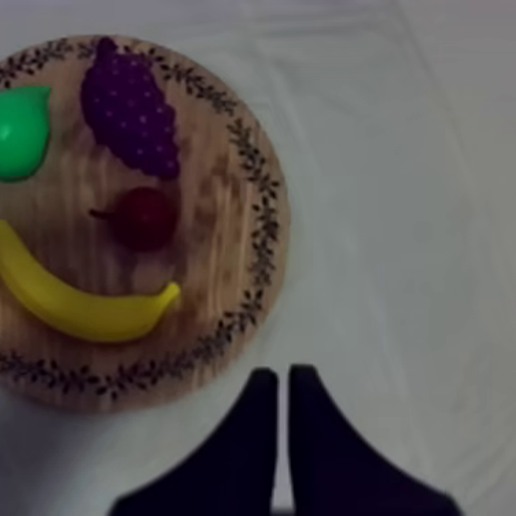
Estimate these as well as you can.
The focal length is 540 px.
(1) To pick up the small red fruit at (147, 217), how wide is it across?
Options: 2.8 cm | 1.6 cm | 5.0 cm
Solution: 5.0 cm
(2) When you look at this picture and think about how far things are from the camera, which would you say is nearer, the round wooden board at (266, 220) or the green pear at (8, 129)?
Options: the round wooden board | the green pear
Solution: the green pear
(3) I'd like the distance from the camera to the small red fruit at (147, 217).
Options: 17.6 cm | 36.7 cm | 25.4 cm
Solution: 36.7 cm
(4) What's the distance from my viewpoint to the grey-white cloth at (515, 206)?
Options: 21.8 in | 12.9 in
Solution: 21.8 in
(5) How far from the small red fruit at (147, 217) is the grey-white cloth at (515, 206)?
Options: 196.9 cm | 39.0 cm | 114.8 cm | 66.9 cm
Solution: 39.0 cm
